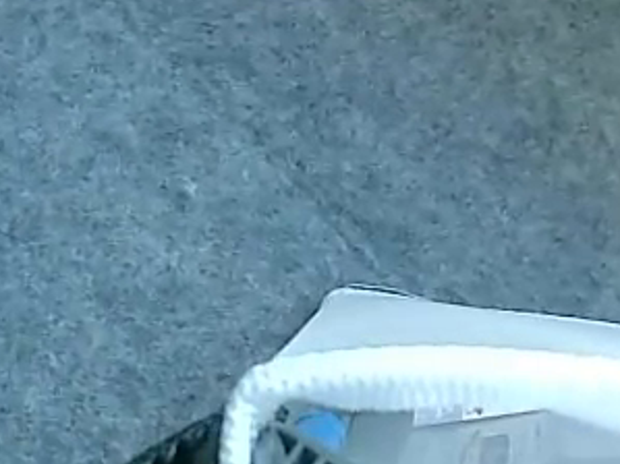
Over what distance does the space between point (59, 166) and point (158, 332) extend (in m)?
0.068

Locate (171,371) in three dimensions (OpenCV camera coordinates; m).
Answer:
(-0.046, 0.046, 0.305)

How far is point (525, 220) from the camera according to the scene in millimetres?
345

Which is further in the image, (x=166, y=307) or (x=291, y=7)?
(x=291, y=7)

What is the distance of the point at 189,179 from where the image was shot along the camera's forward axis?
328mm

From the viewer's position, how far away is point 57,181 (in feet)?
1.049

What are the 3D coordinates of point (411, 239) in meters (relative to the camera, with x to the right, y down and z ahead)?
(0.036, 0.003, 0.335)

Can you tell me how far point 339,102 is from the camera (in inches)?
13.70

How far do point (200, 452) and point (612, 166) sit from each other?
27.2 centimetres

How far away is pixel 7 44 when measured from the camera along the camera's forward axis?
33.3cm

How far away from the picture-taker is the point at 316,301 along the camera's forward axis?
321 millimetres

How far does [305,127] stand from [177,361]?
0.321ft

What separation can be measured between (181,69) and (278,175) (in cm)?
5.3

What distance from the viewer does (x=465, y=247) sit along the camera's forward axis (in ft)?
1.107

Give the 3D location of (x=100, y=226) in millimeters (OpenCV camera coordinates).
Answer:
(-71, -2, 317)

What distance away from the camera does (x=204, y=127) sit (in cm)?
33.6

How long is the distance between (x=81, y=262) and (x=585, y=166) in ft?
0.614

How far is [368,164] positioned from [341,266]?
40 mm

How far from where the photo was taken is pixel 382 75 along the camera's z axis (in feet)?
1.163
